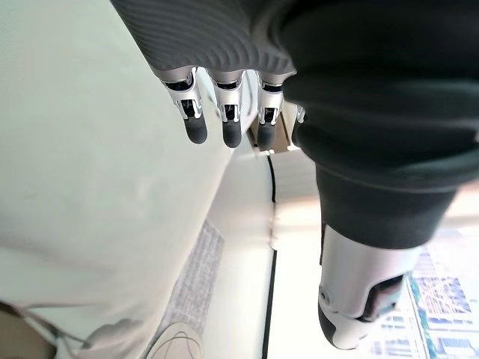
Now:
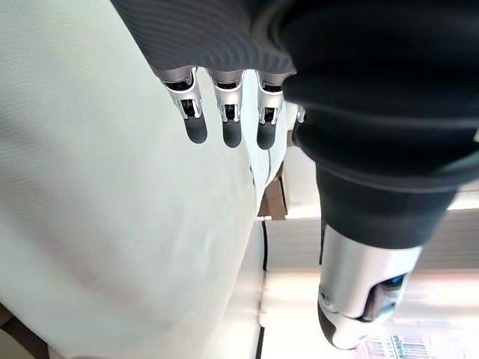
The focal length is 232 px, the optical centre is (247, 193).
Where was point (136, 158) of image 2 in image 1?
[13, 111]
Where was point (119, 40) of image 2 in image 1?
out of view
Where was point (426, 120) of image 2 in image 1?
on the gripper
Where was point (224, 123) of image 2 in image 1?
on the gripper
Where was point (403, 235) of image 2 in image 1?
on the gripper
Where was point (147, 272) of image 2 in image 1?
[74, 228]
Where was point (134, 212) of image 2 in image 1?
[32, 172]
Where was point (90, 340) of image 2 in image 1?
[44, 290]
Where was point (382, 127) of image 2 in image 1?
on the gripper
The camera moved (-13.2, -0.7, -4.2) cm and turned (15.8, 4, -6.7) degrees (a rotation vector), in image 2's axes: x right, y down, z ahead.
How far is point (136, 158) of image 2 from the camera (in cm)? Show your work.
In image 1: (13, 111)
Lens distortion: small
With the camera's turn undone = (13, 111) rotated by (-15.8, -4, 6.7) degrees = (5, 148)
Parallax in x = 5 - 136 = -131 px
Pixels from centre = 5 - 247 = -242 px
Depth = (focal length * move right - pixels from centre * move ahead) / parallax = (232 * (-13.2) - (-242) * (-4.2)) / (-131) = (-3062.4 - 1016.4) / (-131) = -4078.8 / (-131) = 31.1 cm
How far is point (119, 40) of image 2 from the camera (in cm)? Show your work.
In image 1: out of view, so can't triangulate
Depth ~ 28.3 cm
